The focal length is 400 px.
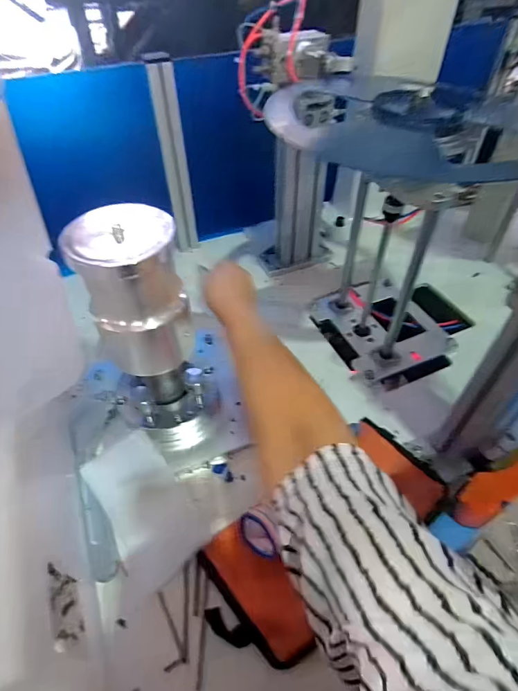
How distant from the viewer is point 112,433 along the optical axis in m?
0.540

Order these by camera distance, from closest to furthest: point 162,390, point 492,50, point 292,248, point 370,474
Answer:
point 370,474 < point 162,390 < point 292,248 < point 492,50

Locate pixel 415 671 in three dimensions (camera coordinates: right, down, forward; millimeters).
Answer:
(70, 146, 178)

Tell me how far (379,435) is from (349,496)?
0.309 meters

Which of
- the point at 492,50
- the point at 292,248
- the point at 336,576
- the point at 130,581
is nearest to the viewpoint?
the point at 336,576

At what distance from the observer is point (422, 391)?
60.7 centimetres

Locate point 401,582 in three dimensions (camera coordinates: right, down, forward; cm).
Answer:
(7.4, 12.4, 20.7)

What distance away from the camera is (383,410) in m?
0.576

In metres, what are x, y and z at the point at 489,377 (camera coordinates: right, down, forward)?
(0.237, 0.033, 0.408)

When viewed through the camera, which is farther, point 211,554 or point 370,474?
point 211,554

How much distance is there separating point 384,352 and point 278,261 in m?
0.291

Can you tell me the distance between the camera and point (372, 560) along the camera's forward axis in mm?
222

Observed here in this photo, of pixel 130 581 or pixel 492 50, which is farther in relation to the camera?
pixel 492 50

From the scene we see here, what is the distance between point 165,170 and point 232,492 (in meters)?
0.564

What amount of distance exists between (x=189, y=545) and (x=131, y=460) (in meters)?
0.127

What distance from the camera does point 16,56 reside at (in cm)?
163.1

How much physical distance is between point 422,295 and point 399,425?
31.8 cm

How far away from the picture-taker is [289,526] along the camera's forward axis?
27.8 centimetres

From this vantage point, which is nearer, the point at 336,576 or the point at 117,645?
the point at 336,576

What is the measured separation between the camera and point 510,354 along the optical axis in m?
0.375

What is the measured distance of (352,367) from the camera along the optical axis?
627 millimetres

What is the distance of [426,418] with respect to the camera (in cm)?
58.2

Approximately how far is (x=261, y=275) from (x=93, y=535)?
52.5 cm
